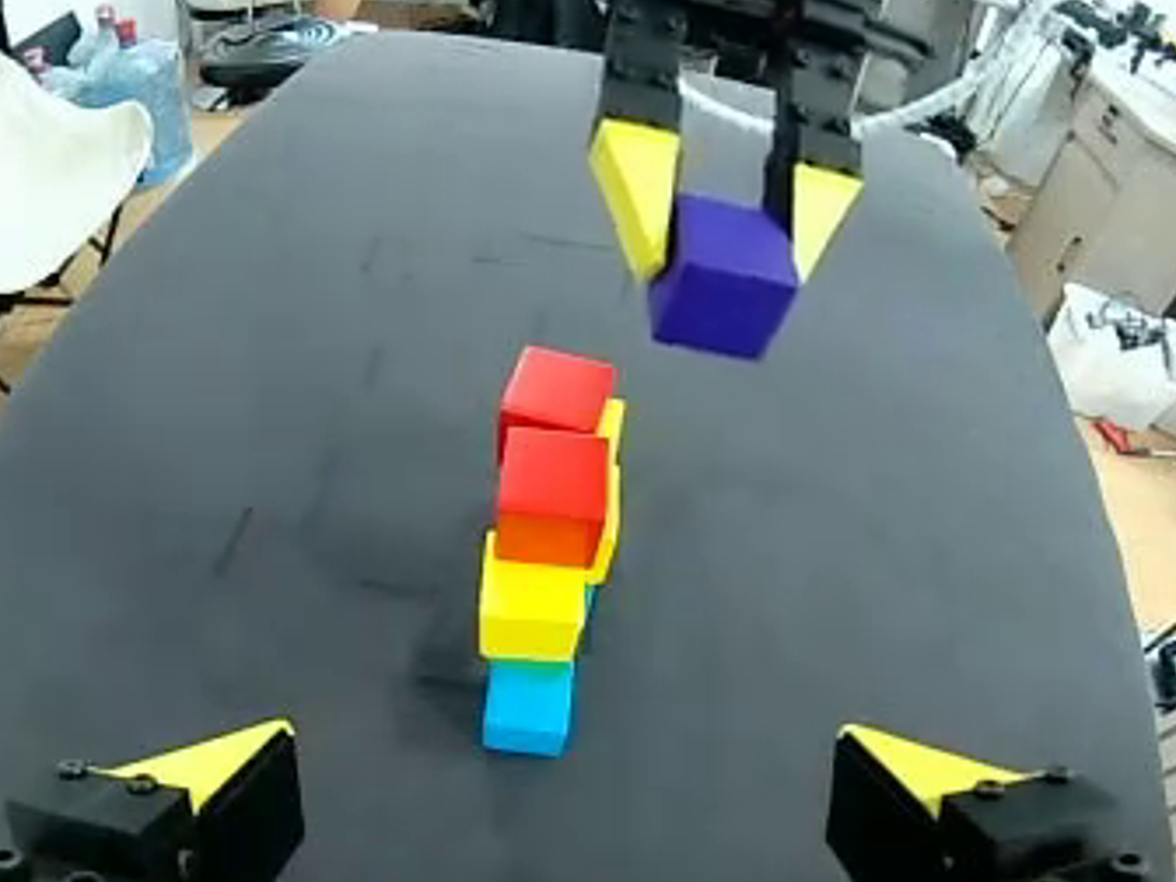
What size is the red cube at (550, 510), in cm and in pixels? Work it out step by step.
True size ~ 3.8 cm
Endpoints: (545, 561), (559, 432)
Size in the image = sqrt((559 - 545)**2 + (561 - 432)**2) = 130 px
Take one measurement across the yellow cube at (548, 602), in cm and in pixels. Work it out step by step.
True size ~ 3.1 cm
Endpoints: (482, 594), (586, 607)
Size in the image = sqrt((586 - 482)**2 + (607 - 594)**2) = 105 px
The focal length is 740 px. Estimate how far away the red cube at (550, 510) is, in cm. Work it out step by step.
Distance = focal length * true size / size in the image = 740 * 3.8 / 130 = 21.6 cm
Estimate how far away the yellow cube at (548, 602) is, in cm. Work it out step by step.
Distance = focal length * true size / size in the image = 740 * 3.1 / 105 = 21.8 cm
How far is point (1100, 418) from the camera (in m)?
1.617
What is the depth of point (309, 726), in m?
0.269
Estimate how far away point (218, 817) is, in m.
0.076
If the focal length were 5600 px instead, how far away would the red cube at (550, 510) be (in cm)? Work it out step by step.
Distance = focal length * true size / size in the image = 5600 * 3.8 / 130 = 163.7 cm
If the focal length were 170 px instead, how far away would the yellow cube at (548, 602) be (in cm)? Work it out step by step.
Distance = focal length * true size / size in the image = 170 * 3.1 / 105 = 5.0 cm
